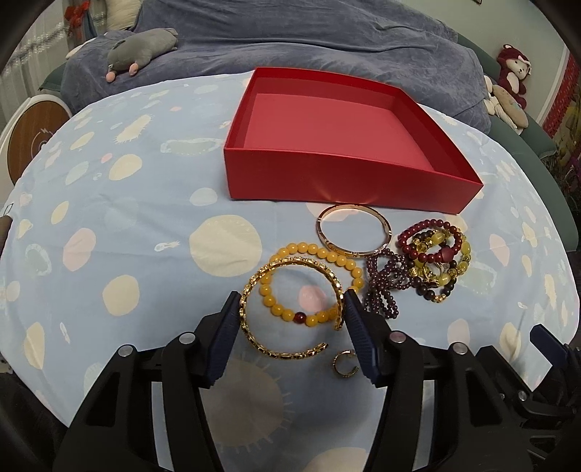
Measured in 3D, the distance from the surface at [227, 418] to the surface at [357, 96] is forty-three centimetres.
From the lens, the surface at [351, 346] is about thirteen centimetres away.
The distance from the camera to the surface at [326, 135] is twenty-five centimetres.
